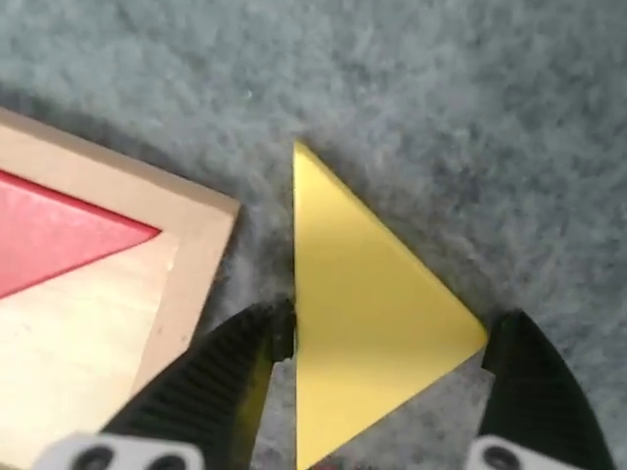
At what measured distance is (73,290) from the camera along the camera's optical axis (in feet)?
0.357

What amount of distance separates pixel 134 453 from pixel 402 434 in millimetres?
83

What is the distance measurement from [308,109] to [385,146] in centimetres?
1.9

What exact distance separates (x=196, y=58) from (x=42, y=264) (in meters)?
0.056

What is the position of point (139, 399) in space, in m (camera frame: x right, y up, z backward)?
(-0.034, -0.030, -0.082)

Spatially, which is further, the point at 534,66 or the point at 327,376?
the point at 327,376

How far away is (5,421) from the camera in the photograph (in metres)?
0.125

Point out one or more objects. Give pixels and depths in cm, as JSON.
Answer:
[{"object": "yellow triangle", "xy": [362, 295], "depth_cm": 10.5}]

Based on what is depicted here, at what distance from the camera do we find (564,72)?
0.302ft

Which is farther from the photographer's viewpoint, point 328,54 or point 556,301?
point 556,301

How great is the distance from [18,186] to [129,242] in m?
0.025

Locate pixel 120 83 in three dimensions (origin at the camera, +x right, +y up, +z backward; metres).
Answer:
(-0.043, 0.032, -0.093)

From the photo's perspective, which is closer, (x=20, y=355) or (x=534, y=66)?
(x=534, y=66)

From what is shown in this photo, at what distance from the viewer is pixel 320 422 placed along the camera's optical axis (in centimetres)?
12.1

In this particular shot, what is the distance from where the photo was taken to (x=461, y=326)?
108 mm

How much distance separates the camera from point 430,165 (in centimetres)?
9.9

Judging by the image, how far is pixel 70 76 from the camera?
93 millimetres

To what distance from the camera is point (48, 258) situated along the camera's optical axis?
0.097 meters
